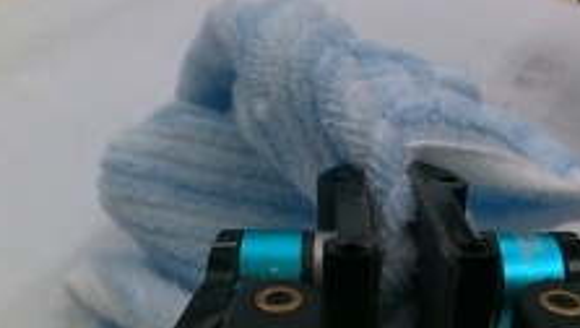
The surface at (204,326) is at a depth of 2.9 inches.
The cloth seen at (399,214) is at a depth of 3.8 inches.
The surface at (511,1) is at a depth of 16.6 inches.
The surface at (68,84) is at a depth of 11.0 inches.
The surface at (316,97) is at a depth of 4.9 inches.
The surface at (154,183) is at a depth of 6.1 inches.
